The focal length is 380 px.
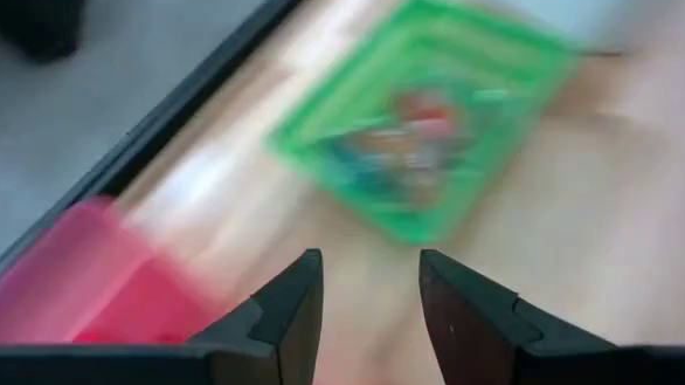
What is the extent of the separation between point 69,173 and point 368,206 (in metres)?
1.722

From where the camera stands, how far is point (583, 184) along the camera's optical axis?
235 mm

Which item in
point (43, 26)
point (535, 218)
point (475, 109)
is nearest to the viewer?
point (535, 218)

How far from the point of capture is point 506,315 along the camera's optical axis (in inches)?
2.63

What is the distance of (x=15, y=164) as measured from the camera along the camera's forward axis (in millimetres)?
1582

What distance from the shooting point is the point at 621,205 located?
0.740ft

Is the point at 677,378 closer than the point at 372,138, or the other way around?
the point at 677,378

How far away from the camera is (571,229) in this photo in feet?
0.736

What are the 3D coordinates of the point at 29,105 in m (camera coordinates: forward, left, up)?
(1.742, 1.466, 0.405)

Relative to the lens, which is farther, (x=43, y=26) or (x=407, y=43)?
(x=43, y=26)

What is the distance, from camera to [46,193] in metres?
1.475

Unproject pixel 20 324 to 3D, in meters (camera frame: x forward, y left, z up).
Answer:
(0.217, 0.190, -0.078)

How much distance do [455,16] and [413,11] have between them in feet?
0.096

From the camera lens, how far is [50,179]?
1507mm

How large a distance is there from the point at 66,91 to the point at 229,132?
1.915m

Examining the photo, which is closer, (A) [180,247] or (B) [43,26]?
(A) [180,247]

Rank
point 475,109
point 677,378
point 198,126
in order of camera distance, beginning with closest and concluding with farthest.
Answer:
point 677,378 → point 475,109 → point 198,126

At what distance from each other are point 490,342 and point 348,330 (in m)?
0.167

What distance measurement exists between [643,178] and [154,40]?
79.75 inches

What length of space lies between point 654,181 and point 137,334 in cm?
33.5

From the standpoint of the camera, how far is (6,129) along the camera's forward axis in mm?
1695

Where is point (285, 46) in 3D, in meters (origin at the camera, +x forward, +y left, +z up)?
(0.339, 0.051, 0.131)

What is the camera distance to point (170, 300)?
9.76 inches
